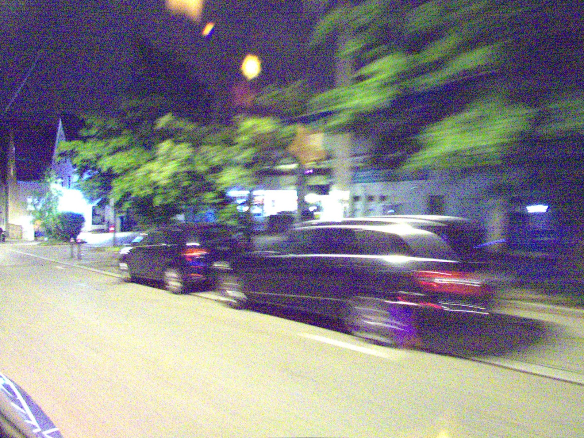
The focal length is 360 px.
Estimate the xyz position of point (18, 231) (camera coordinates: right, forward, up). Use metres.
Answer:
(-34.51, 47.94, -1.52)

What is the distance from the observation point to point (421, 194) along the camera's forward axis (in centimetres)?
2123

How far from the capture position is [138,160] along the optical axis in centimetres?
1416

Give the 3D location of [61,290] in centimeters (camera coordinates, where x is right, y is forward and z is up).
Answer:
(-535, 874, -161)

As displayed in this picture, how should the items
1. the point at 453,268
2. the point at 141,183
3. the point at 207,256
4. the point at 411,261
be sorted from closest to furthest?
the point at 453,268
the point at 411,261
the point at 207,256
the point at 141,183

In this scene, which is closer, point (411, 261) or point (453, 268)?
point (453, 268)

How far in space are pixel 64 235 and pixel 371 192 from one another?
23567mm

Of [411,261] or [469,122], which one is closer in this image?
[411,261]

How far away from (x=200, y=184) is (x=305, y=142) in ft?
12.8

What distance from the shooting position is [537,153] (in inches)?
239

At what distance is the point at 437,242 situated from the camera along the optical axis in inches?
157

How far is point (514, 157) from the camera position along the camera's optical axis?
596cm

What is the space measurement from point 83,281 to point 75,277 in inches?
45.2

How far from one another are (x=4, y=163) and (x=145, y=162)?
56634mm

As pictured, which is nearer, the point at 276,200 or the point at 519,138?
the point at 519,138

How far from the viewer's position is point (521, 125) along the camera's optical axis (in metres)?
4.58

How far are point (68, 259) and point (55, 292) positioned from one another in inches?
361

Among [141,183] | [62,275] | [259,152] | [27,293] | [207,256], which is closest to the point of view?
[207,256]

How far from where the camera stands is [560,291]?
610 centimetres

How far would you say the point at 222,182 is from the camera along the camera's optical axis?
10554 millimetres

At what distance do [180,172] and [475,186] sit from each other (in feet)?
49.3

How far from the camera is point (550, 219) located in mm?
16507

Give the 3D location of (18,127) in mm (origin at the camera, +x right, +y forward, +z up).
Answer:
(-35546, 49172, 11527)
